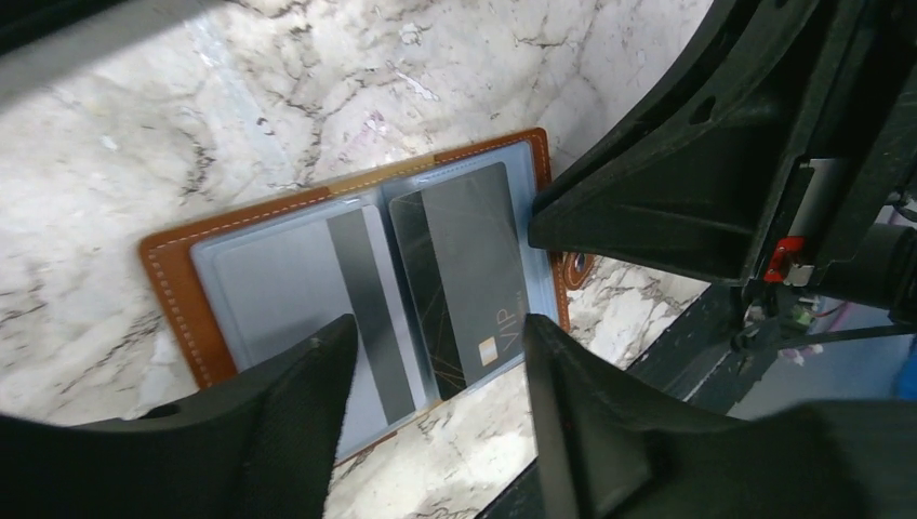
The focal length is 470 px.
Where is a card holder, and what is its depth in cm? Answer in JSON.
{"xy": [310, 256], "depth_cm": 15.1}
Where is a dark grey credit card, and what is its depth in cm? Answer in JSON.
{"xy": [453, 221], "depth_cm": 17.7}
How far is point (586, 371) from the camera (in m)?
0.094
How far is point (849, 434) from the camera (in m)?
0.032
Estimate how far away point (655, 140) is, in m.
0.151
